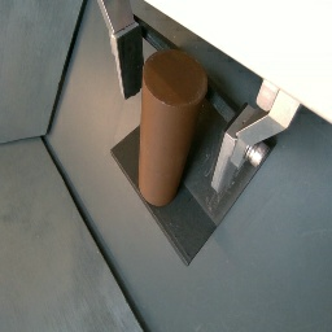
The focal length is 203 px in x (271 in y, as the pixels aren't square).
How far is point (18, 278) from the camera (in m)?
0.276
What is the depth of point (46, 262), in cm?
28.2
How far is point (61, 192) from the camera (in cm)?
31.9
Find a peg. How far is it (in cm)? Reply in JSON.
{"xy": [169, 127], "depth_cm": 12.3}
